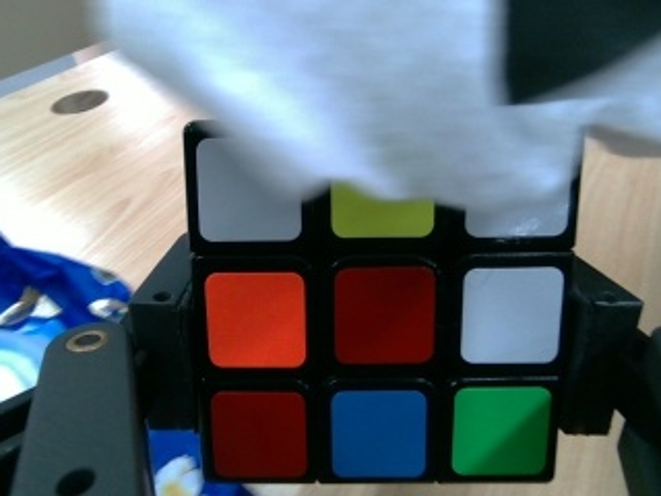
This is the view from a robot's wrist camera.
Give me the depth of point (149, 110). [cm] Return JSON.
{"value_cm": 36.8}
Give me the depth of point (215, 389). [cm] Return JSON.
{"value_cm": 7.5}
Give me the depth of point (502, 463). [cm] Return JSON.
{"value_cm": 7.7}
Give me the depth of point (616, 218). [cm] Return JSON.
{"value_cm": 24.3}
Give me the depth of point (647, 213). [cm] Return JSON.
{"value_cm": 24.3}
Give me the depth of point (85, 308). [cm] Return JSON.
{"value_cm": 18.4}
